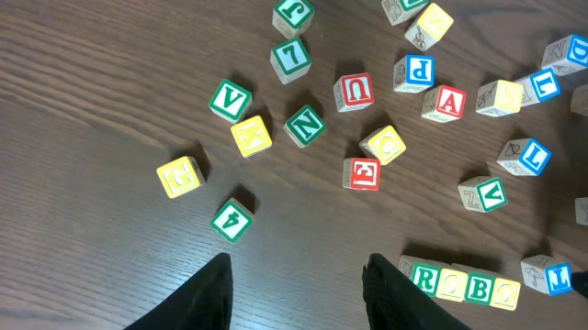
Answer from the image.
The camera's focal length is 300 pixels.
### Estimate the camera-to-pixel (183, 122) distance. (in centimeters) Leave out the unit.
29.9

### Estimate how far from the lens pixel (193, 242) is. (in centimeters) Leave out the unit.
29.8

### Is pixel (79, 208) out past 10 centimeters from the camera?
yes

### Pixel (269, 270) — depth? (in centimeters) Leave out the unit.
30.7

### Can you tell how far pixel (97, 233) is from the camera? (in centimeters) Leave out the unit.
28.7

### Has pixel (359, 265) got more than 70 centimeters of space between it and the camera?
no

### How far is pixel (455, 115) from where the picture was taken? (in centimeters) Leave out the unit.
30.3

